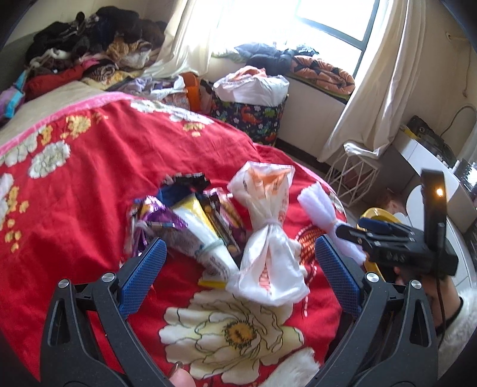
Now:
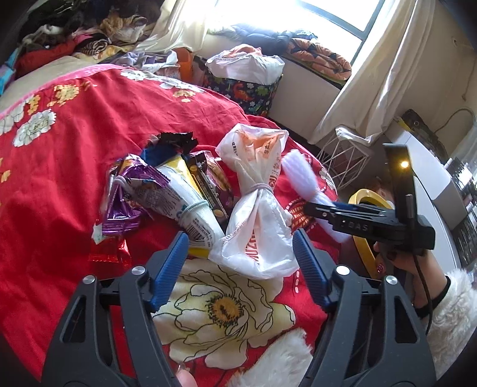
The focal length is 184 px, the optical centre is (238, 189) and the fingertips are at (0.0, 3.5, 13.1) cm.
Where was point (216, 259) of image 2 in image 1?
[233, 290]
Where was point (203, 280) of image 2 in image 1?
[220, 308]
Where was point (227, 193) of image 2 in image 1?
[239, 229]
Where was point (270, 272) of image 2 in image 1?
[281, 299]
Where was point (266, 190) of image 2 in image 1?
[276, 225]
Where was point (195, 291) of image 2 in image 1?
[212, 318]
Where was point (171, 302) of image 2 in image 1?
[192, 328]
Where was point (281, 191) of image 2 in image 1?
[291, 221]
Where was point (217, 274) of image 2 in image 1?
[232, 303]
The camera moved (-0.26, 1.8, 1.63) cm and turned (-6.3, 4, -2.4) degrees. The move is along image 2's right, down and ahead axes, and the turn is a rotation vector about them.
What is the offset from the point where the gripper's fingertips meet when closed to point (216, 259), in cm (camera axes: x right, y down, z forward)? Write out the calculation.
Match in image 1: (233, 290)
Lens distortion: too large to triangulate
Depth ≈ 12.0 cm
Right of the camera ≈ -1.5 cm
Down from the camera ≈ 4.8 cm
From the fingertips = (right, down, depth) - fingertips = (-1.5, 4.8, 12.0) - (0.0, 3.5, 13.1) = (-1.5, 1.3, -1.1) cm
Between the fingers? maybe
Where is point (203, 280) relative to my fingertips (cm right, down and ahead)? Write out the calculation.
Match in image 1: (220, 308)
Lens distortion: too large to triangulate
Depth ≈ 13.8 cm
Right of the camera ≈ -2.9 cm
Down from the camera ≈ 7.5 cm
From the fingertips = (right, down, depth) - fingertips = (-2.9, 7.5, 13.8) - (0.0, 3.5, 13.1) = (-2.9, 4.0, 0.7) cm
Between the fingers? no
